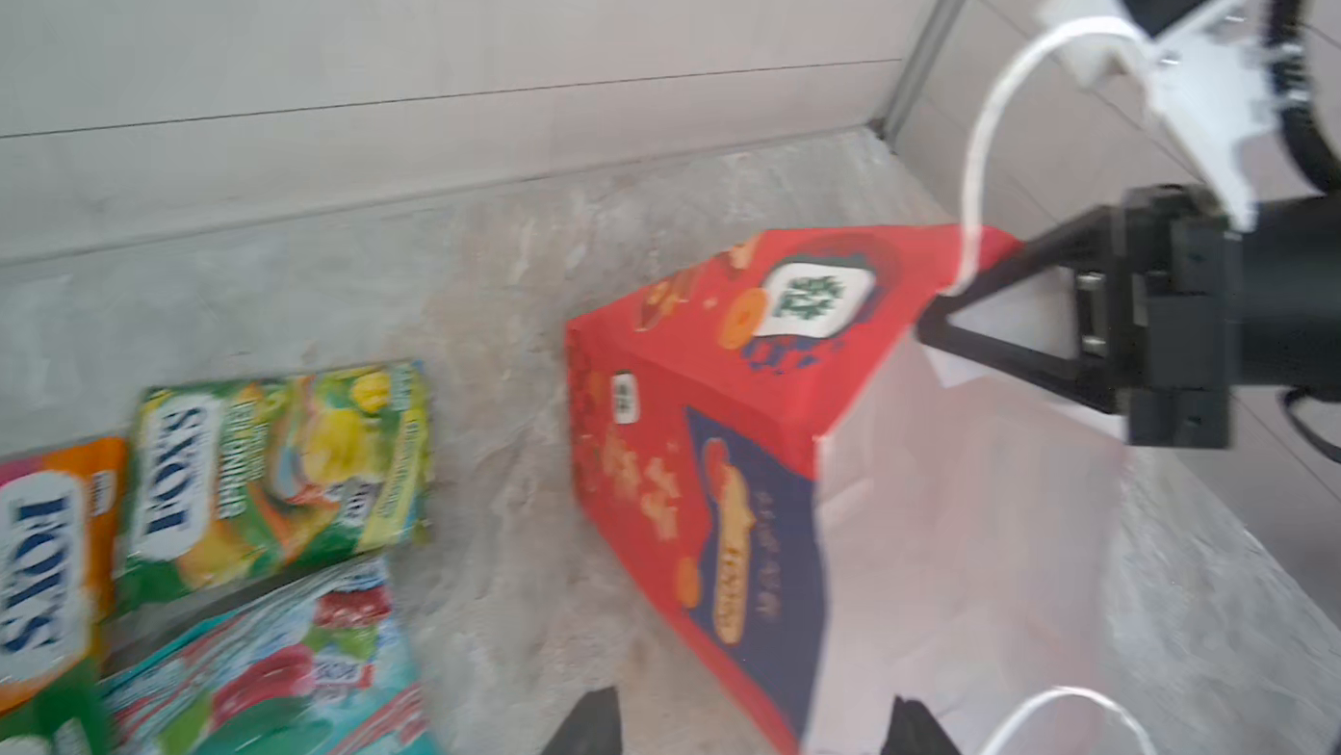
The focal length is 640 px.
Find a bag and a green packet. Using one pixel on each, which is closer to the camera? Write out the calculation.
Bag: at (785, 517), depth ≈ 20.0 cm
Green packet: at (277, 469), depth ≈ 34.8 cm
Depths: 20.0 < 34.8
Closer to the camera: bag
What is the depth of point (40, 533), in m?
0.311
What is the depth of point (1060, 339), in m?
0.246
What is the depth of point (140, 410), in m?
0.367
